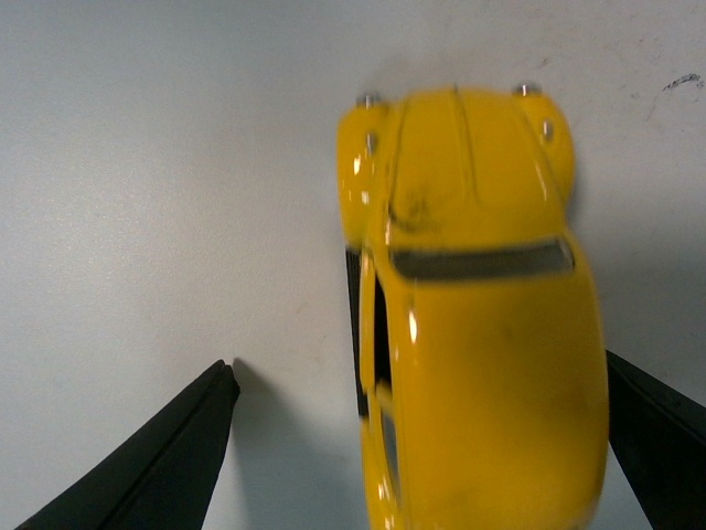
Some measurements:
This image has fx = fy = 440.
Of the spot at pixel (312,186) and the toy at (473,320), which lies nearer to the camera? The toy at (473,320)
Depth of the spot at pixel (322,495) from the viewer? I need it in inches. Approx. 4.2 inches
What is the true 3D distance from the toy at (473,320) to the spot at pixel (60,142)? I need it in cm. Approx. 10.1 centimeters
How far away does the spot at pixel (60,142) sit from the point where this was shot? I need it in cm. Approx. 10.2 centimeters
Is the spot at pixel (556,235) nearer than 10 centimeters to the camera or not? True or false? True
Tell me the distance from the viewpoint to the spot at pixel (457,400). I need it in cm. Approx. 6.7 centimeters
